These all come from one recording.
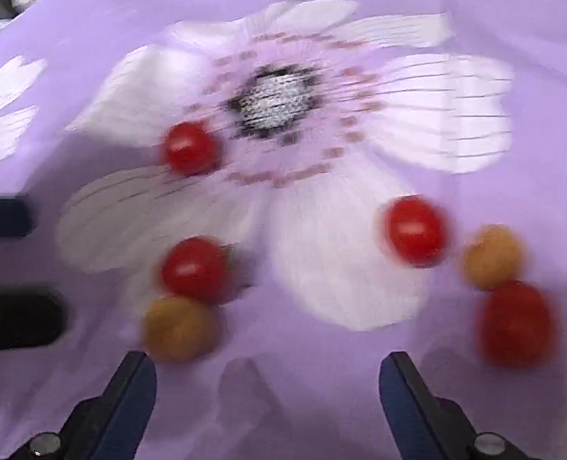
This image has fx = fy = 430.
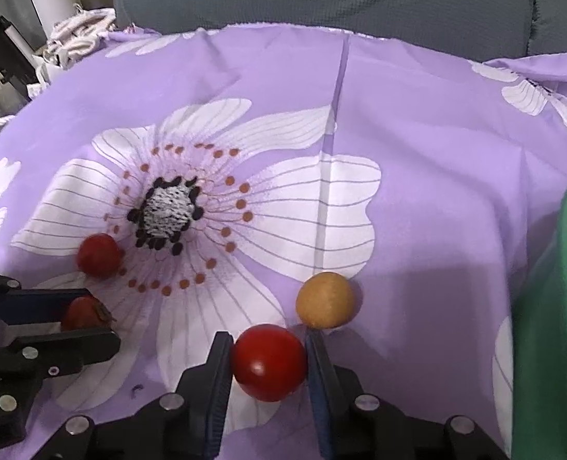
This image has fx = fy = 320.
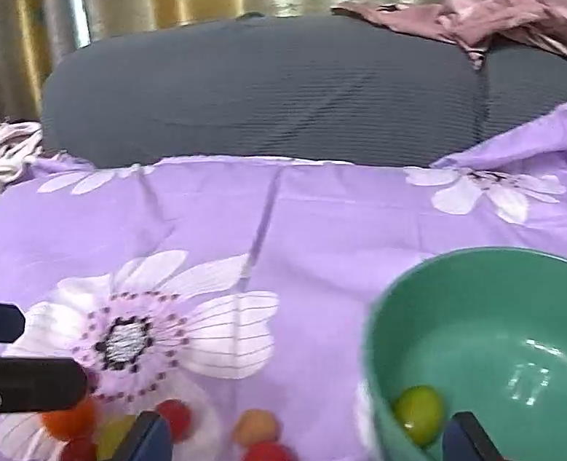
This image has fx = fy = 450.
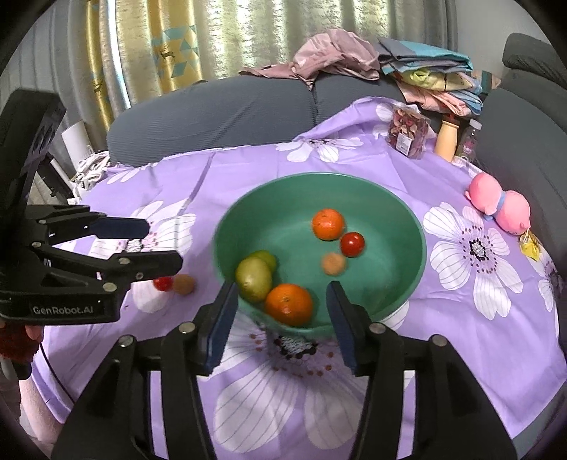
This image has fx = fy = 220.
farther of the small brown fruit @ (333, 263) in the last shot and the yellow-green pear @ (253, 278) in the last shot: small brown fruit
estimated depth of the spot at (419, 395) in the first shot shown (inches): 3.5
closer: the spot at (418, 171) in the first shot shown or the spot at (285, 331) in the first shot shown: spot at (285, 331) in the first shot shown
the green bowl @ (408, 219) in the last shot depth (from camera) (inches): 7.9
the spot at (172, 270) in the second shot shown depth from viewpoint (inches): 6.6
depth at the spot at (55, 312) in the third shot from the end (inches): 5.0
